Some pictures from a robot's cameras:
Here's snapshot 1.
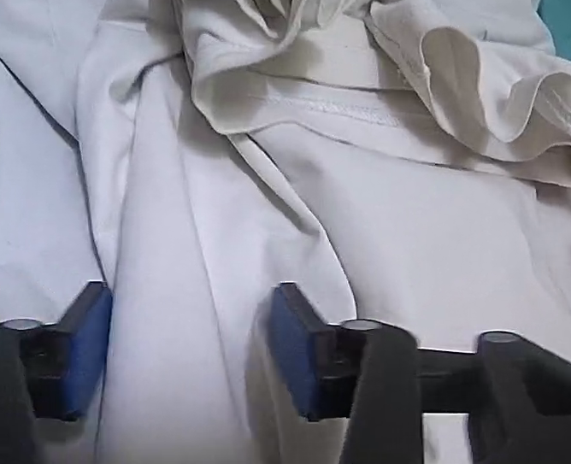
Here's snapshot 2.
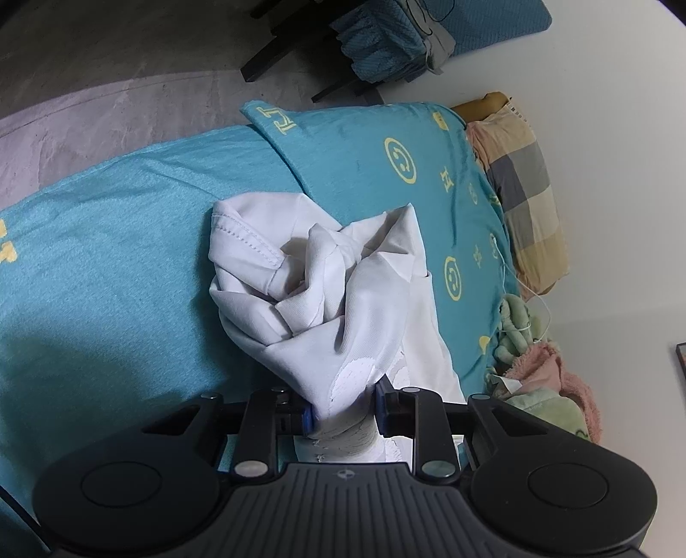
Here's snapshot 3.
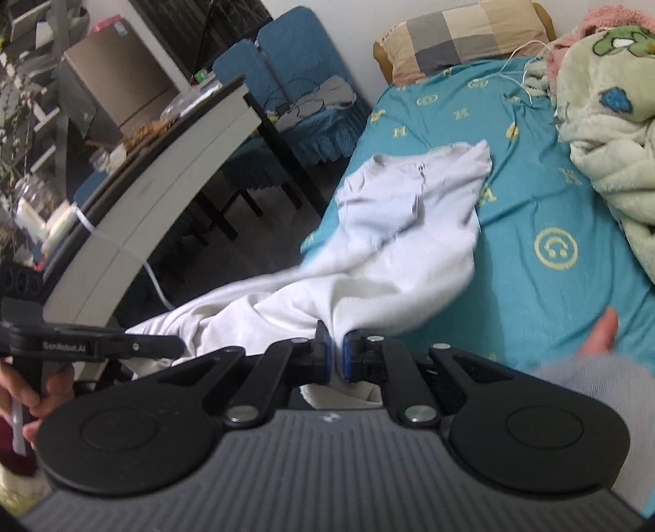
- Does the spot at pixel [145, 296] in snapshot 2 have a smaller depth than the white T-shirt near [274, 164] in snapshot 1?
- Yes
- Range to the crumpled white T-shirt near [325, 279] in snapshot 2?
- Approx. 13.3 centimeters
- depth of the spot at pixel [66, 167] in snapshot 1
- Approx. 19.1 centimeters
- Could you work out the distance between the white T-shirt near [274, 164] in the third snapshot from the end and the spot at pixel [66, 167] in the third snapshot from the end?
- Approx. 6.6 centimeters
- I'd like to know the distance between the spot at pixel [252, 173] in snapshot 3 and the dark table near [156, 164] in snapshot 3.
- Approx. 84.7 centimeters
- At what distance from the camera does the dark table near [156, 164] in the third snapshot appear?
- Approx. 67.6 centimeters
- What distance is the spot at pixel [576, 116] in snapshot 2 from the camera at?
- Approx. 84.7 centimeters
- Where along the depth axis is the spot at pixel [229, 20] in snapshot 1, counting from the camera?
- Approx. 17.3 centimeters
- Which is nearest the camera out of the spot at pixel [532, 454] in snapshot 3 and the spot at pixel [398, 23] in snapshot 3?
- The spot at pixel [532, 454] in snapshot 3
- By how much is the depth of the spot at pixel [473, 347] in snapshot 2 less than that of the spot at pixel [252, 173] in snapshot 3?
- 95.9 centimeters
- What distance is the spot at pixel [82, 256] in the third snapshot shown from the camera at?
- Approx. 51.1 centimeters
